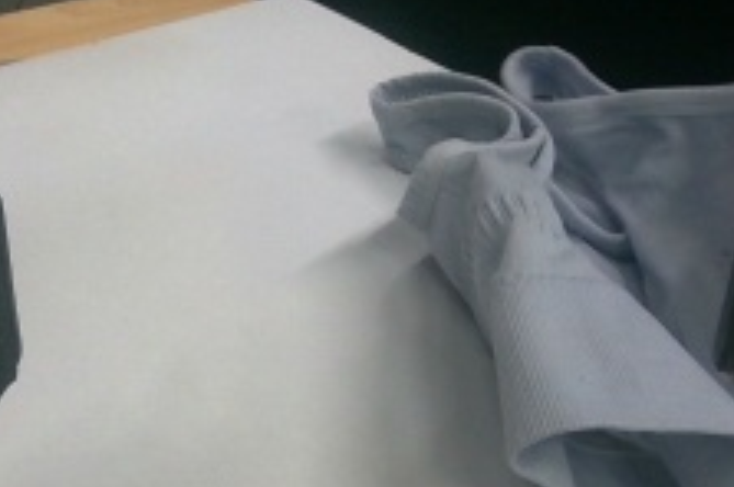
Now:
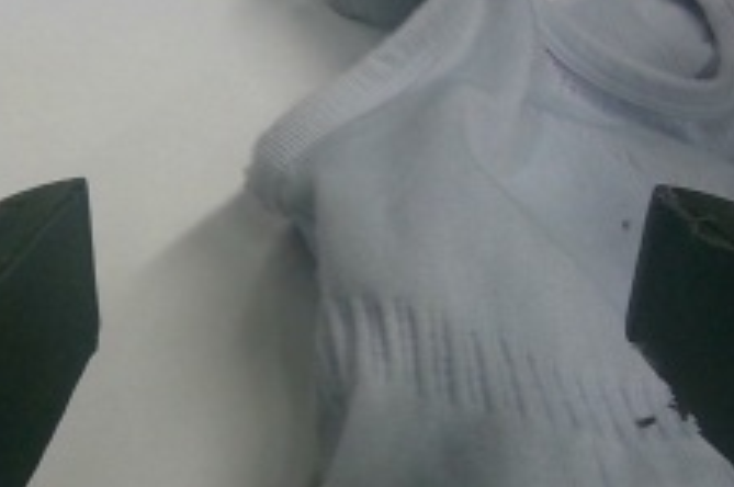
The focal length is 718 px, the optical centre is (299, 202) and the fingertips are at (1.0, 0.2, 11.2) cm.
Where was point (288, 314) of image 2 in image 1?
[420, 313]
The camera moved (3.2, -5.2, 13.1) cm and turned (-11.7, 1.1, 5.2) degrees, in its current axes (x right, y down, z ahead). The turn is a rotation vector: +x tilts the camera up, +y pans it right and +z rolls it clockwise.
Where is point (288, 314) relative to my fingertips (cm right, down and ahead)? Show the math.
In image 1: (420, 313)
Lens distortion: small
Without the rotation = (420, 313) rotated by (11.7, -1.1, -5.2) degrees = (408, 155)
Parallax in y = 155 − 314 = -159 px
Pixels from centre = 155 − 202 = -47 px
Depth = (focal length × move down − pixels from centre × move ahead) / parallax = (718 × (-5.2) − (-47) × 13.1) / (-159) = (-3733.6 − (-615.7)) / (-159) = -3117.9 / (-159) = 19.6 cm
Right of the camera = (x − centre x) × depth / focal length = (288 − 299) × 19.6 / 718 = -0.3 cm
Down from the camera = (y − centre y) × depth / focal length = (314 − 202) × 19.6 / 718 = 3.1 cm
From the fingertips = (right, down, depth) − fingertips = (-0.3, 3.1, 19.6) − (1.0, 0.2, 11.2) = (-1.3, 2.9, 8.4) cm
Between the fingers? no
